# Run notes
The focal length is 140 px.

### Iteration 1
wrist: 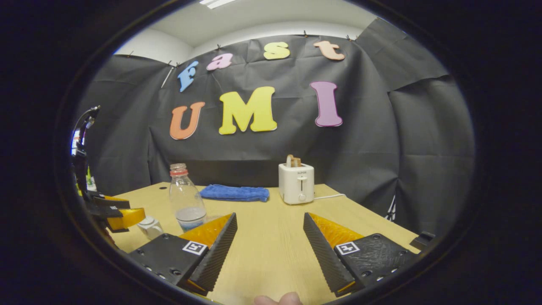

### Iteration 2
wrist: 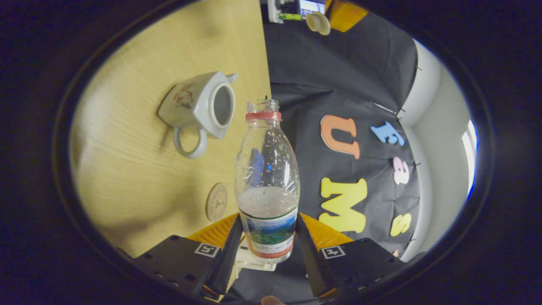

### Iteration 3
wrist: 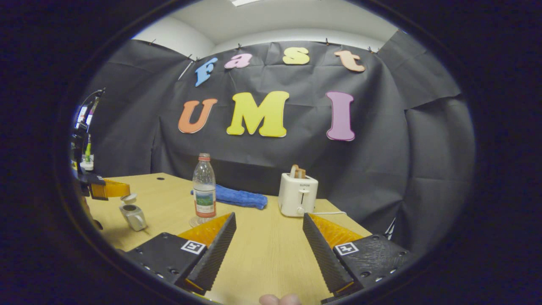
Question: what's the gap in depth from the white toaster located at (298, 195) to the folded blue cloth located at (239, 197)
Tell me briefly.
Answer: Around 13.6 centimetres deeper.

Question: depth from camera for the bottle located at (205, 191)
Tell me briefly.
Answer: Approximately 30.1 centimetres.

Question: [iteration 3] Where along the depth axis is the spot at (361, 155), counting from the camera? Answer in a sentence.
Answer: It's roughly 57.8 centimetres from the lens.

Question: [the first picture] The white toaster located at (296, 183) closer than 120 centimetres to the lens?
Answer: Yes

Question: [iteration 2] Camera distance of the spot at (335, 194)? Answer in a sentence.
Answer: It's 63.0 centimetres away.

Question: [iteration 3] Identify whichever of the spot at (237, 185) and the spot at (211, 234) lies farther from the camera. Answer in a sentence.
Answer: The spot at (237, 185) sits farther back.

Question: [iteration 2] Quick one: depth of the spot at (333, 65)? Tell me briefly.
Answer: 73.1 centimetres, roughly.

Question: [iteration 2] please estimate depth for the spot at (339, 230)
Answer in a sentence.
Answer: The depth is 53.5 centimetres.

